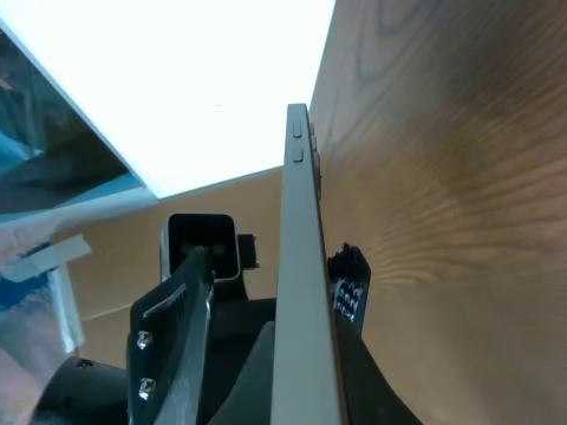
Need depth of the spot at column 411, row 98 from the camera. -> 35.5 cm
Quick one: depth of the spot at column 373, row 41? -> 39.4 cm
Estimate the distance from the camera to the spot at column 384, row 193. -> 47.9 cm
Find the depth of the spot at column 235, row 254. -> 23.3 cm
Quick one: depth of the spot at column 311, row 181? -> 11.8 cm
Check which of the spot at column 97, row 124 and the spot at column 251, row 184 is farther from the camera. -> The spot at column 251, row 184
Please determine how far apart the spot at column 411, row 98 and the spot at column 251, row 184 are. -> 60.5 cm
